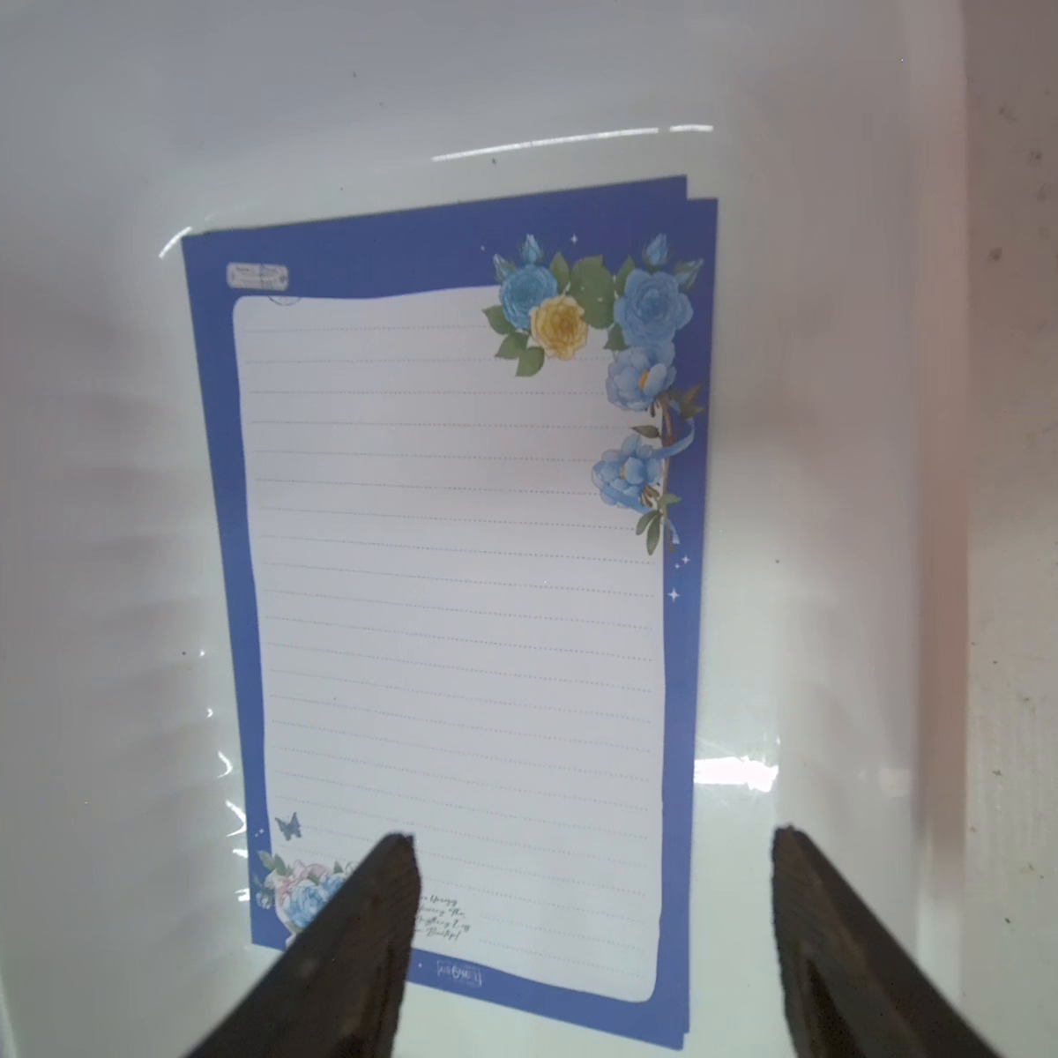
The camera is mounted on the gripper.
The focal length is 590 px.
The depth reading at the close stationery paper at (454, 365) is 7.4 inches.
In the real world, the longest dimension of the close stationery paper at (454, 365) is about 10.1 inches.
